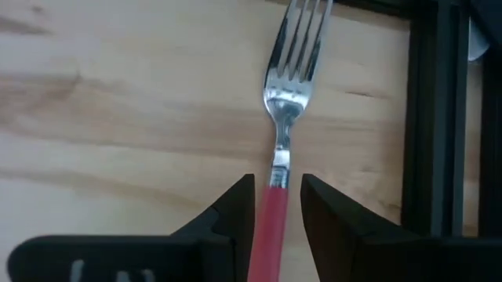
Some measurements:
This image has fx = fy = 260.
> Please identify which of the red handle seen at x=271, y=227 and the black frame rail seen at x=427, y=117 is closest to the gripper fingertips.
the red handle
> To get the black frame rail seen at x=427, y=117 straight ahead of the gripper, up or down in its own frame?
up
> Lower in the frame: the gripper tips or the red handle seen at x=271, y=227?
the red handle seen at x=271, y=227
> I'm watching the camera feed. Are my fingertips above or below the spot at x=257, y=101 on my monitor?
below
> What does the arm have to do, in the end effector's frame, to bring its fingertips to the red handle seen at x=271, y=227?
0.001 m to the left / 0.027 m down / 0.007 m forward
